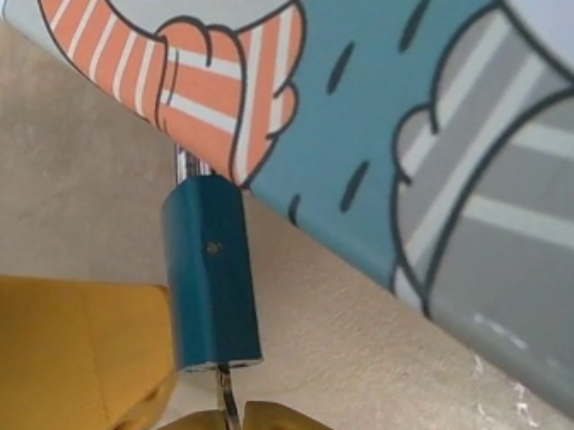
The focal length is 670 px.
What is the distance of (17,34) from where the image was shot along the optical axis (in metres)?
0.260

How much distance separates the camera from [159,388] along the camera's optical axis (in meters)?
0.129

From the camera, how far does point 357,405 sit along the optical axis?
0.150 metres

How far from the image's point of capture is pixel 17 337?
0.135 m

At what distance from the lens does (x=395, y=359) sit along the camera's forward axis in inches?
5.61

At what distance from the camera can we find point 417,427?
140 mm

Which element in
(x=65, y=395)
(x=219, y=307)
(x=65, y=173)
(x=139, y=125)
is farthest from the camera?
(x=65, y=173)

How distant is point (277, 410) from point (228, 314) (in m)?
0.018

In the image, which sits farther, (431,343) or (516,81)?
(431,343)

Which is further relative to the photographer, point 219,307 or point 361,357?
point 361,357

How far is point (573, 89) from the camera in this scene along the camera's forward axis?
43 millimetres

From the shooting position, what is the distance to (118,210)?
0.213 metres

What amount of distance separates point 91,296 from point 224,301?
0.058 m

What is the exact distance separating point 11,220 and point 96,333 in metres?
0.161

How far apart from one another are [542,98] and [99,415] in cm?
11.1

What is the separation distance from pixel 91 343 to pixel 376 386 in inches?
2.41

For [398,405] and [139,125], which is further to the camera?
[139,125]

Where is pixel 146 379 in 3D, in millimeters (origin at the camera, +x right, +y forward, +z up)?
(-27, 126, -31)

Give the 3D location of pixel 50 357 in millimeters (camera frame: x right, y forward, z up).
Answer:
(-48, 132, -29)

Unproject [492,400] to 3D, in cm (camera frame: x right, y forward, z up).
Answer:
(3.8, 12.8, -3.5)

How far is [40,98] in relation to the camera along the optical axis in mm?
247

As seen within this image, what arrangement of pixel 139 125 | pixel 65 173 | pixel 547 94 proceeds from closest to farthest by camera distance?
pixel 547 94 < pixel 139 125 < pixel 65 173
